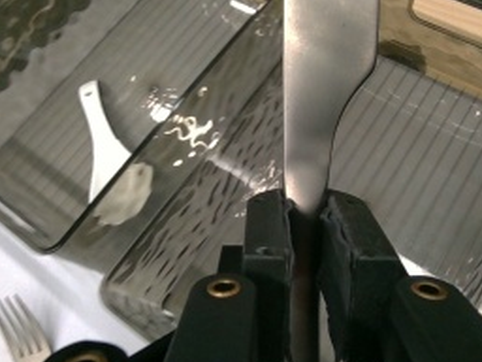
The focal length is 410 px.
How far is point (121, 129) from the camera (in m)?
0.309
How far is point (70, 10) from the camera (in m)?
0.327
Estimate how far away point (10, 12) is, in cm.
30.6
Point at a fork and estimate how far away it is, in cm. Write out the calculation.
Position in the image: (21, 330)
Opposite edges: (7, 342), (41, 329)
Size in pixels = √((41 - 7)² + (342 - 329)²) = 36 px
Real size ≈ 2.3 cm
Depth = focal length · real size / size in pixels = 410 · 2.3 / 36 = 26.2 cm
